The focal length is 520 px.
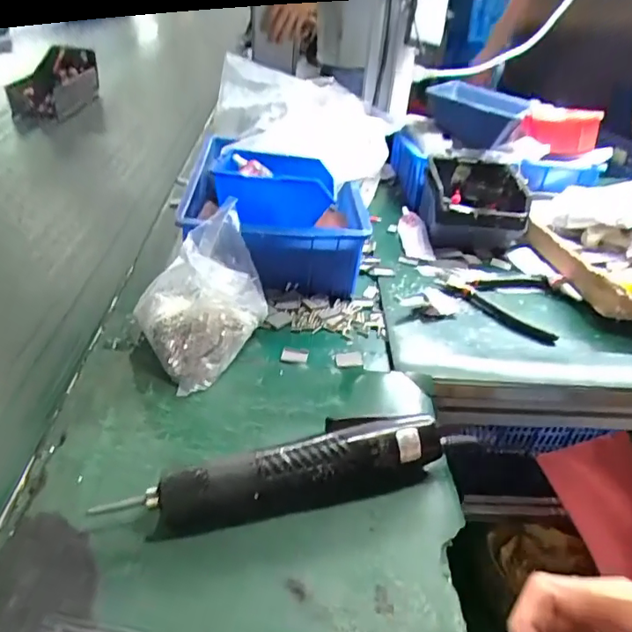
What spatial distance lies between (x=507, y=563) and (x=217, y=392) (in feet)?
2.83

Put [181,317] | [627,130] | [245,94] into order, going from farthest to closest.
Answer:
[627,130], [245,94], [181,317]

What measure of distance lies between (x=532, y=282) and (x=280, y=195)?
12.46 inches

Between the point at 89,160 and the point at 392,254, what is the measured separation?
24.96 inches

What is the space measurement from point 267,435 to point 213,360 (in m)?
0.08

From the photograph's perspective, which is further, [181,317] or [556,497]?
[556,497]

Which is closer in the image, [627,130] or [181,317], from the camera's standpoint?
[181,317]

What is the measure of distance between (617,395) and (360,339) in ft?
0.80

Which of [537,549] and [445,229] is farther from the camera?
[537,549]

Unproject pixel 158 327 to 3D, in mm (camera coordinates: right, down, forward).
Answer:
(-133, 10, 438)

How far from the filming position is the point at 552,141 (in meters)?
0.74

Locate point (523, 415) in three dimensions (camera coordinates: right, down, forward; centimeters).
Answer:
(20.1, 9.7, 50.7)

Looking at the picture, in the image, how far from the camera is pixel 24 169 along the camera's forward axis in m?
0.96

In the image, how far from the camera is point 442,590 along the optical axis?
0.32 metres

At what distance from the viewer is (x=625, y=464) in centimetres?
104.8

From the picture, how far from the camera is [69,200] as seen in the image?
1.00 meters

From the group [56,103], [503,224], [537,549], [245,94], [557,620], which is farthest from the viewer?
[537,549]

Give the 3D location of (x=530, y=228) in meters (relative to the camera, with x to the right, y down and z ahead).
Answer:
(0.264, -0.108, 0.641)

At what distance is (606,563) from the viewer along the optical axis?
3.460 ft

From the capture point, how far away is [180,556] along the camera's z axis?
0.32 metres

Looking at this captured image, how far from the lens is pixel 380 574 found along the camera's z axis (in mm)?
326

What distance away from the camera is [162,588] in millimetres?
302

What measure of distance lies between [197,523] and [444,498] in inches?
6.84
